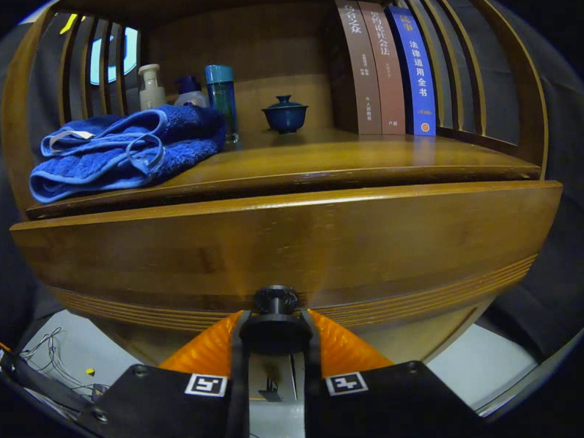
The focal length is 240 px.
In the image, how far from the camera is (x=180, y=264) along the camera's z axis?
120mm

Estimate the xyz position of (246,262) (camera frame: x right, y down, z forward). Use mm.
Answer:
(-23, 26, 121)

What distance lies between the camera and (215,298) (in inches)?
5.18

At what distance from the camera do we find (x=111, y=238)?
0.112 m

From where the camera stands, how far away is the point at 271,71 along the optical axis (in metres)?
0.384

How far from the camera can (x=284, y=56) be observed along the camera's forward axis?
0.366 meters

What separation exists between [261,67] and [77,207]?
0.426 meters

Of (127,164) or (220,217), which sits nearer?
(220,217)

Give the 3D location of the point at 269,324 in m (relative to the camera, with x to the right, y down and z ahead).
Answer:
(-0.010, 0.056, 0.101)

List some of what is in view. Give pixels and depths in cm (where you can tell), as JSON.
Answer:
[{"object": "countertop", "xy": [360, 156], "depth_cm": 16.5}, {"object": "books", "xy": [385, 69], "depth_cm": 24.5}, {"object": "folded blue towel", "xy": [125, 149]}, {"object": "tabletop", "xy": [389, 152]}, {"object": "side slats", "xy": [447, 53]}, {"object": "drawer knob", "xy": [276, 299], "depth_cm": 12.6}]

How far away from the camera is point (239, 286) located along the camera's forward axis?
0.128 metres

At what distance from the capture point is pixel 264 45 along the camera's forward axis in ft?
1.153

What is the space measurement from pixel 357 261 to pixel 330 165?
0.068 meters

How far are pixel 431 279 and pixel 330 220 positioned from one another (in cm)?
8.7

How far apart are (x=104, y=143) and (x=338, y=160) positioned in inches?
7.05

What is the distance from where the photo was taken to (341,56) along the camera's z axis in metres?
0.275

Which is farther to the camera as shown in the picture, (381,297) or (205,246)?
(381,297)

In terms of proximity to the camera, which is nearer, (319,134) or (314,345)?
(314,345)
